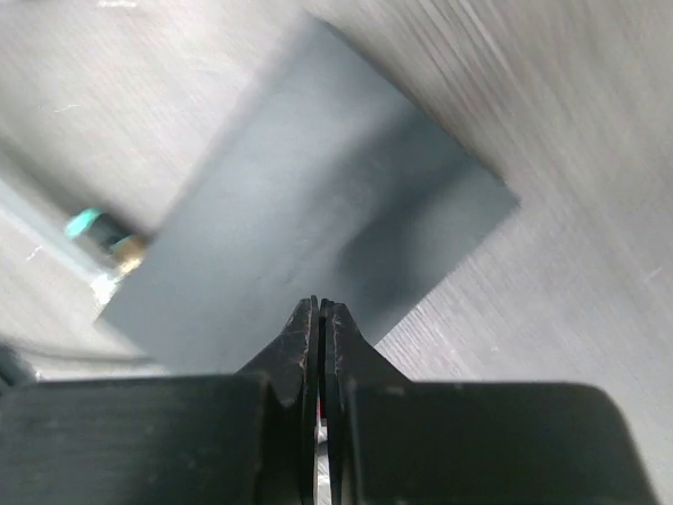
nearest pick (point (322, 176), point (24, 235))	Point (322, 176).
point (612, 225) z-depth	0.191m.
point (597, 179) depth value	0.185m.
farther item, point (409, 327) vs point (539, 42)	Point (409, 327).
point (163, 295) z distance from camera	0.196m.
